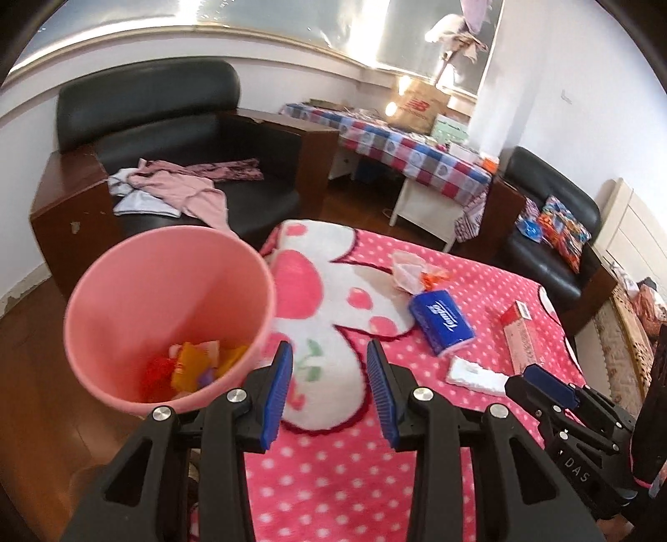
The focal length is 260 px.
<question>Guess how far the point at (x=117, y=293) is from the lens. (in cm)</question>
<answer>Around 23.1 centimetres.</answer>
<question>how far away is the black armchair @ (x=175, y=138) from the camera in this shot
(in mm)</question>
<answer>It's 706 millimetres away.</answer>
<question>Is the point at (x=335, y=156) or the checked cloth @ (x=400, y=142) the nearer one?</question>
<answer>It's the checked cloth @ (x=400, y=142).</answer>
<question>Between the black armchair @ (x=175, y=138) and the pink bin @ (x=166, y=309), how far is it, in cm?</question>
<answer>~77.1 centimetres</answer>
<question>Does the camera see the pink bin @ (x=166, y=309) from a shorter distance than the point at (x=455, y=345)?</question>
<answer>no</answer>
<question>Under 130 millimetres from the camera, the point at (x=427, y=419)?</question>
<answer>yes</answer>
